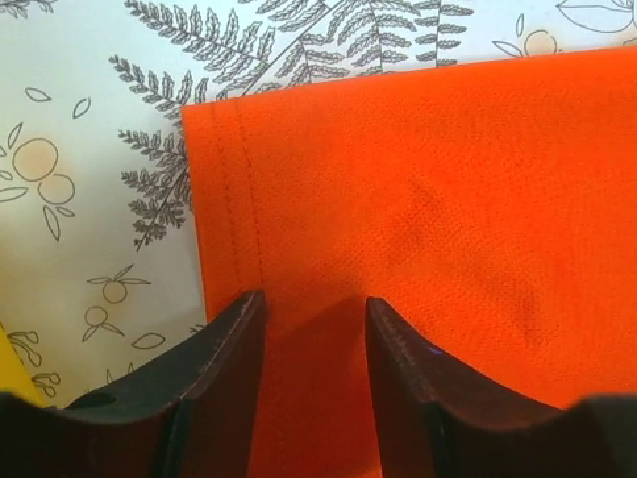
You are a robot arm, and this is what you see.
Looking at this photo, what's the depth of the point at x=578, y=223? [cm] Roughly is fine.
The depth is 16cm.
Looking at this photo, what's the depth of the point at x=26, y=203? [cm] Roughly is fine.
The depth is 15cm.
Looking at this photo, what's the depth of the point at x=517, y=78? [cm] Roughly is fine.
The depth is 16cm.
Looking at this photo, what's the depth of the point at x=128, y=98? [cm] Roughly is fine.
The depth is 15cm.
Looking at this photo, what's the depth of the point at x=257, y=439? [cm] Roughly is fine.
The depth is 15cm.
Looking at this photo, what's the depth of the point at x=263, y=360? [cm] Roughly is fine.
The depth is 16cm.
